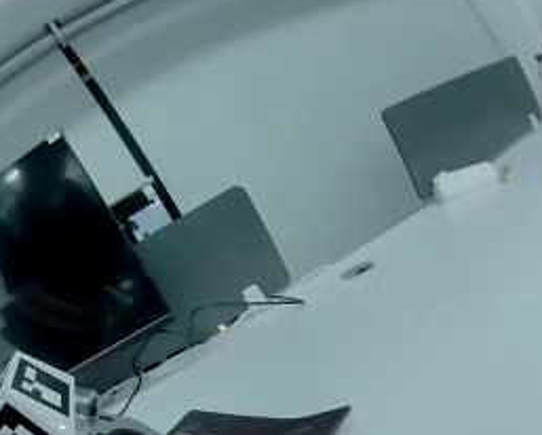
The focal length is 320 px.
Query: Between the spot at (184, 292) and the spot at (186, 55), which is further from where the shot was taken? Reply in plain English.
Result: The more distant is the spot at (186, 55).
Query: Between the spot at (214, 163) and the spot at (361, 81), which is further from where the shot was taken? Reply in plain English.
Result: The more distant is the spot at (361, 81).
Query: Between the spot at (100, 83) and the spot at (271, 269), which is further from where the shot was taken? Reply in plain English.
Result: The more distant is the spot at (100, 83).
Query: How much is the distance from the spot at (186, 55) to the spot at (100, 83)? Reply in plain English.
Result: It comes to 285 millimetres.
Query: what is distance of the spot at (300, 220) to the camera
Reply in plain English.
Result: 1060 millimetres.
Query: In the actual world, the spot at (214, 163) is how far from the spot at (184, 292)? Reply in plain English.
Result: Looks like 482 millimetres.
